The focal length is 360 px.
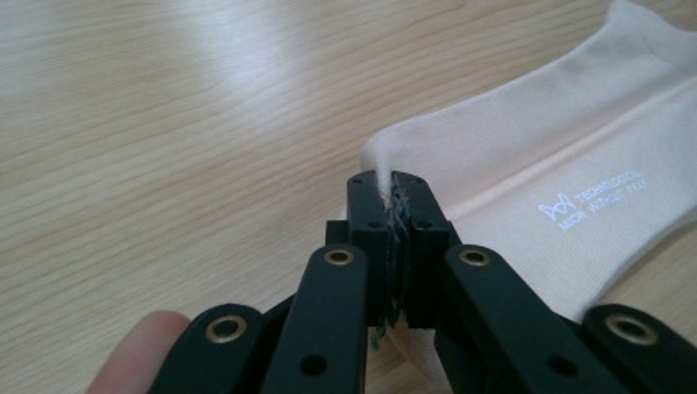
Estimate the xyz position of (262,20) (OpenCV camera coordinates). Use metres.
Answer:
(-0.049, -0.103, 0.207)

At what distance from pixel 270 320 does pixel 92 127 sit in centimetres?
14.4

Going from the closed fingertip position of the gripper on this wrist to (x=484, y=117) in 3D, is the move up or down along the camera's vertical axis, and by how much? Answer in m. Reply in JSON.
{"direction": "up", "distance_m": 0.040}

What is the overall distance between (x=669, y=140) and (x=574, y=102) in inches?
1.74

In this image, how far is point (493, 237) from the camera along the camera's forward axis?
0.392ft

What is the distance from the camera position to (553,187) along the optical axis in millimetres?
142

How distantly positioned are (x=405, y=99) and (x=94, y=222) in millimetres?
141

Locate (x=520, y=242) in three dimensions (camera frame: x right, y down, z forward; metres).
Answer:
(0.058, 0.016, 0.119)

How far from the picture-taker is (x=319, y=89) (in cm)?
17.5

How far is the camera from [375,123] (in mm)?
163

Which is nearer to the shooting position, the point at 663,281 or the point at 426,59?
the point at 663,281

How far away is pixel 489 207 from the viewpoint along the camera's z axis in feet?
0.430

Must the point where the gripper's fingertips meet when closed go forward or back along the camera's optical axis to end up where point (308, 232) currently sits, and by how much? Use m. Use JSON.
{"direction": "forward", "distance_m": 0.019}

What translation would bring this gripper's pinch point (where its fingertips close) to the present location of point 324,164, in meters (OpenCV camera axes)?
(-0.020, -0.020, 0.037)

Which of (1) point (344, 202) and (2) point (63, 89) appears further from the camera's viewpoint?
(2) point (63, 89)

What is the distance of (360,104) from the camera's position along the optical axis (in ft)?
0.558

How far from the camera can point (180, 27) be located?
201 millimetres

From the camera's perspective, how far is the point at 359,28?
0.205m

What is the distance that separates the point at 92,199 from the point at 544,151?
0.188 m

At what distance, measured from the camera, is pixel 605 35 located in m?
0.201

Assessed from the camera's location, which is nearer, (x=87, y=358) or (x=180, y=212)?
(x=87, y=358)

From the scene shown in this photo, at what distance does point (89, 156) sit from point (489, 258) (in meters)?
0.159

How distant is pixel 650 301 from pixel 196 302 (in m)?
0.153

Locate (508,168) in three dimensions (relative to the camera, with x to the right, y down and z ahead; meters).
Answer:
(0.066, -0.011, 0.146)

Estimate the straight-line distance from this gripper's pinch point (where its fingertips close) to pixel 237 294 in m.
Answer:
0.054

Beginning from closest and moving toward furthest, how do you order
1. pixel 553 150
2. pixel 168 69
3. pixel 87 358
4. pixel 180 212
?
pixel 87 358 → pixel 180 212 → pixel 553 150 → pixel 168 69

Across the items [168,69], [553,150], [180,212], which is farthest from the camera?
[168,69]
